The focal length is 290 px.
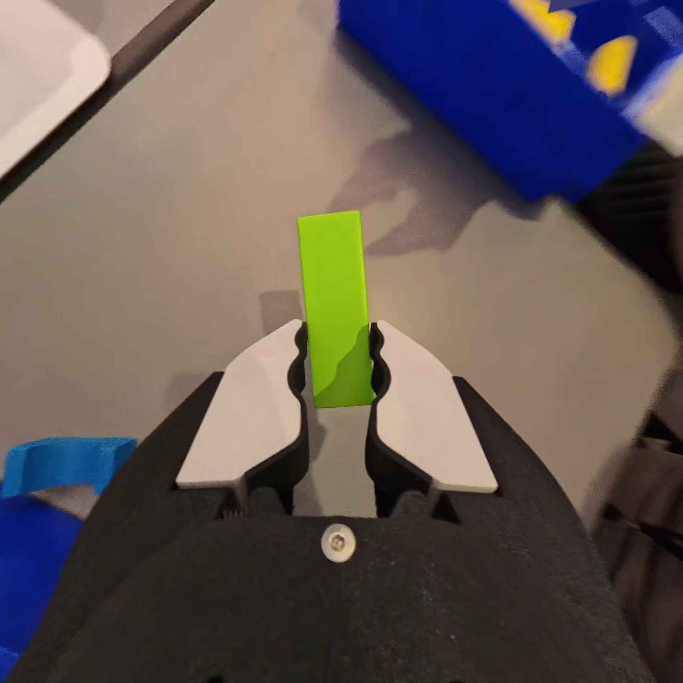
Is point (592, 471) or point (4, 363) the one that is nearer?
point (4, 363)

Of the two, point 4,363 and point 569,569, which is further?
point 4,363

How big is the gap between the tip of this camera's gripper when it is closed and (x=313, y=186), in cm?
17.8

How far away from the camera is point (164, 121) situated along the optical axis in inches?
9.62

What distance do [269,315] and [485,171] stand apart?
261 millimetres

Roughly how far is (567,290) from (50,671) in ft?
1.268

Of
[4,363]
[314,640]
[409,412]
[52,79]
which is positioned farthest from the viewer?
[52,79]

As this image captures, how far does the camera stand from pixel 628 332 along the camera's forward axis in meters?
0.302

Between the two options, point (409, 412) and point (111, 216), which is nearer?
point (409, 412)

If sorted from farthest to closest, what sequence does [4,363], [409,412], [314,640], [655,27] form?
[655,27] → [4,363] → [409,412] → [314,640]

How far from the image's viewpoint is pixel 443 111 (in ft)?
0.910

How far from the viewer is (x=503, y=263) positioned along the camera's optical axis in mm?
286

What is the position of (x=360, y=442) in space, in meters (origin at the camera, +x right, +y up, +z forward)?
(0.016, -0.087, 0.247)

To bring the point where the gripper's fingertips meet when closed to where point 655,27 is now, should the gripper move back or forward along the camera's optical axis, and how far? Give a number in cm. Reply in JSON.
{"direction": "forward", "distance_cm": 13.5}

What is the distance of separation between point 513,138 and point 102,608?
0.358 meters

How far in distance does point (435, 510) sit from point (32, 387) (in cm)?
28.8

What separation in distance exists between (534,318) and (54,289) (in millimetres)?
418

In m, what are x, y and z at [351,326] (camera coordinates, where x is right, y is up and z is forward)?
(0.005, 0.007, 0.133)

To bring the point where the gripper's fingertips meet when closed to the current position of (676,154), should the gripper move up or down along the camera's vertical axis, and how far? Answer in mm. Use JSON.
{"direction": "up", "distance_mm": 192}

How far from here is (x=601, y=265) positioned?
0.997 ft

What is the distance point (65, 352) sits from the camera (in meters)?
0.216

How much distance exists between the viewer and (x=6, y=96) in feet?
0.731

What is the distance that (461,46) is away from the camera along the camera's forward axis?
22.3 centimetres

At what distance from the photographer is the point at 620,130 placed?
201mm

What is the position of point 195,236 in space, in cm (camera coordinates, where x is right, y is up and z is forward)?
(-12.3, 8.8, 24.0)

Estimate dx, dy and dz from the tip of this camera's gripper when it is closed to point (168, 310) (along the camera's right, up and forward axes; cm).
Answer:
(-13.9, 1.8, 8.7)

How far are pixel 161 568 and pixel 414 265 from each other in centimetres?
26.7
